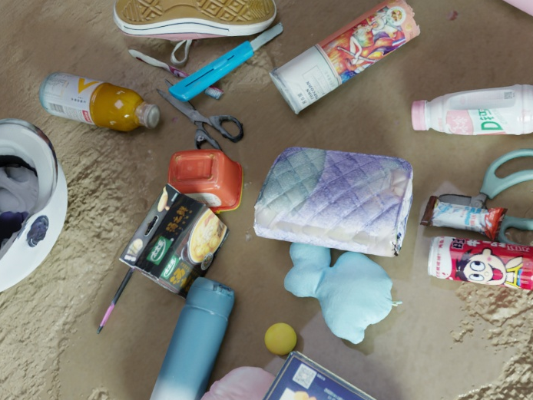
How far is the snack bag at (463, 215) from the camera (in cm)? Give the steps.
Edge pixels: (425, 208), (500, 225)
Real size ~ 9.8 cm
Apparent size = sqrt((500 - 425)**2 + (225 - 208)**2) = 77 px
Focal length ~ 700 px
Depth = focal length * real size / apparent size = 700 * 9.8 / 77 = 89.1 cm
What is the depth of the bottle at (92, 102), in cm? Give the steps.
Edge pixels: (39, 91), (160, 118)
Real size ~ 18.7 cm
Apparent size = sqrt((160 - 39)**2 + (118 - 91)**2) = 124 px
Depth = focal length * real size / apparent size = 700 * 18.7 / 124 = 105.6 cm
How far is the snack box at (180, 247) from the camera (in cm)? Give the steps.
Edge pixels: (201, 202), (151, 280)
Real size ~ 12.1 cm
Apparent size = sqrt((201 - 151)**2 + (280 - 202)**2) = 93 px
Depth = focal length * real size / apparent size = 700 * 12.1 / 93 = 91.1 cm
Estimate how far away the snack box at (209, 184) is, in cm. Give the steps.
Edge pixels: (167, 180), (243, 180)
Real size ~ 10.4 cm
Apparent size = 243 - 167 = 76 px
Depth = focal length * real size / apparent size = 700 * 10.4 / 76 = 95.8 cm
